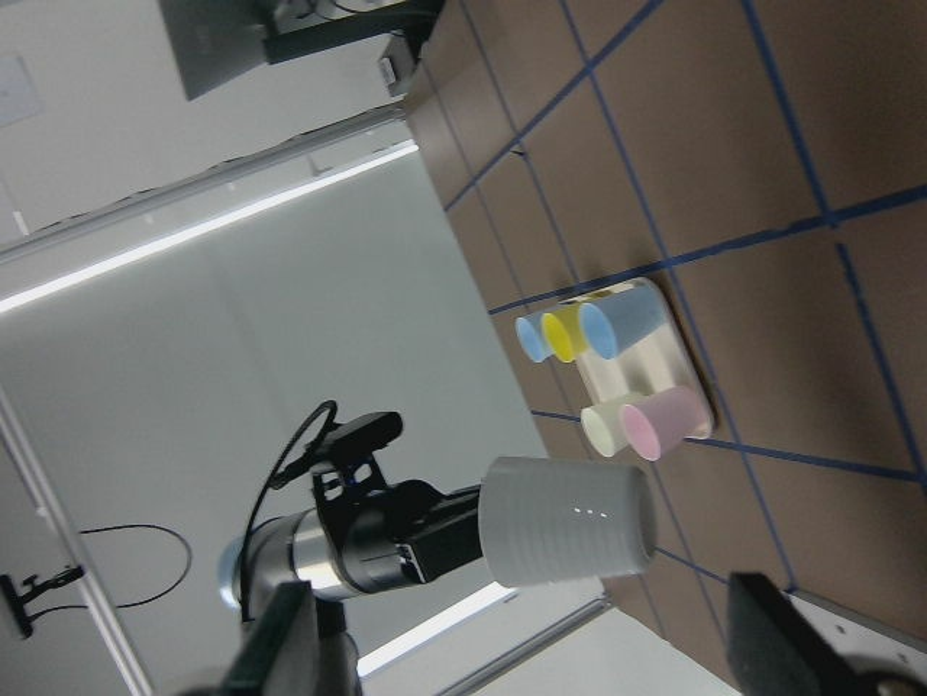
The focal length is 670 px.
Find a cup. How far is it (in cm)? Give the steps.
Pixel: (674, 413)
Edges: (627, 437), (707, 407)
Size in the image = sqrt((707 - 627)^2 + (437 - 407)^2) = 85 px
Physical size ≈ 10.7 cm
Distance from the camera = focal length * physical size / size in the image = 670 * 10.7 / 85 = 84.3 cm
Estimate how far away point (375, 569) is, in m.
0.403
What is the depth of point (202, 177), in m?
1.351
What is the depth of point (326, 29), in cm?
108.4
